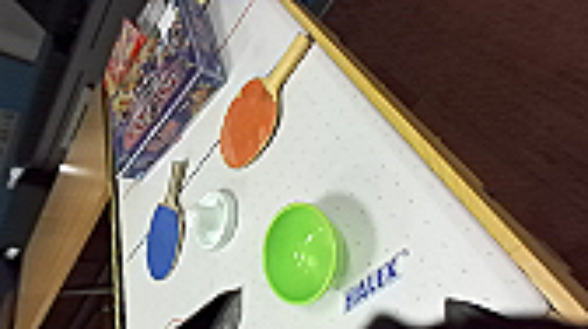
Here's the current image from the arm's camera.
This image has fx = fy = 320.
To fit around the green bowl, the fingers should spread 89 mm.
